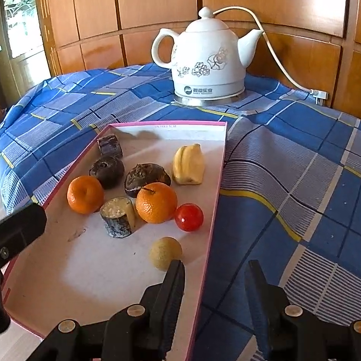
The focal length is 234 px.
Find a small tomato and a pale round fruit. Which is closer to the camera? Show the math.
Small tomato: pixel (189, 217), depth ≈ 20.4 cm
Pale round fruit: pixel (165, 253), depth ≈ 17.8 cm
Compare the depths: 17.8 < 20.4
Answer: pale round fruit
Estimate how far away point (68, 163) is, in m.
0.315
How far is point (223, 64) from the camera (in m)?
0.367
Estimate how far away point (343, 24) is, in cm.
31.8
